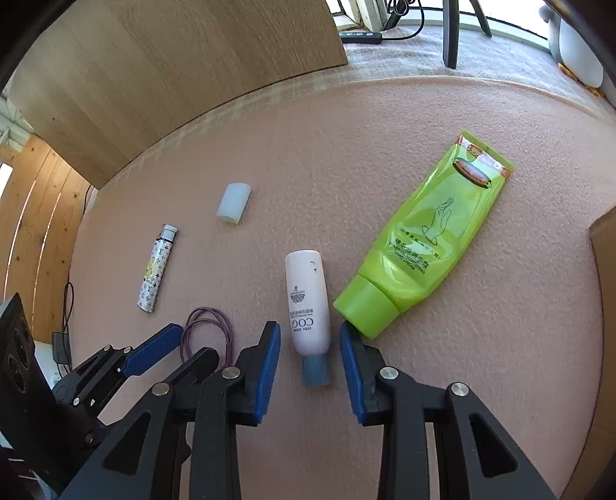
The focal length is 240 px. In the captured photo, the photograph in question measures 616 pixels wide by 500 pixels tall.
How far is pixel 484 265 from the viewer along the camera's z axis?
107 millimetres

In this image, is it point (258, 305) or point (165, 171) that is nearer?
point (258, 305)

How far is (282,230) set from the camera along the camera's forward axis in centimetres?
15.5

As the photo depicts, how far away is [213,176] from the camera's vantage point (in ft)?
0.65

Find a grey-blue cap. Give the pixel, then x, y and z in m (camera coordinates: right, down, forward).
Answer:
(317, 372), at (0.004, 0.053, 0.113)

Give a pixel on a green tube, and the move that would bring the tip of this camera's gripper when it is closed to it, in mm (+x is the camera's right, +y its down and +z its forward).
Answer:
(431, 238), offset (61, -51, -20)

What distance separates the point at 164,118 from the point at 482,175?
372 mm

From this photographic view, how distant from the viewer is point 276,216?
0.16 meters

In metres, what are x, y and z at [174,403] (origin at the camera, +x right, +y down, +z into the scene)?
(-0.046, 0.046, 0.062)

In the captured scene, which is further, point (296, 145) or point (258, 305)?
point (296, 145)

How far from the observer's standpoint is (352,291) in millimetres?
106

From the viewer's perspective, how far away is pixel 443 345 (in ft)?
0.35

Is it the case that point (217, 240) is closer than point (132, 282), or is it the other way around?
point (217, 240)

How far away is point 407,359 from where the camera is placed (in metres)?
0.11

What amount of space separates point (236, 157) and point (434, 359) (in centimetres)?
21.6

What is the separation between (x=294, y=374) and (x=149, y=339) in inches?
4.28

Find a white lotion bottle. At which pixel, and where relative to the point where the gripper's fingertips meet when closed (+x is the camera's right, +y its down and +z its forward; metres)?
(308, 291), offset (-0.001, -0.024, -0.010)

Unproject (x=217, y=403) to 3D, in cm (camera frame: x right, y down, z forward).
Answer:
(-2.8, 4.2, 6.1)

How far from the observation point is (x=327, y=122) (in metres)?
0.17

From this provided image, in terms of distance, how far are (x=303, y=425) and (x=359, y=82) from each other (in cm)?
27.6
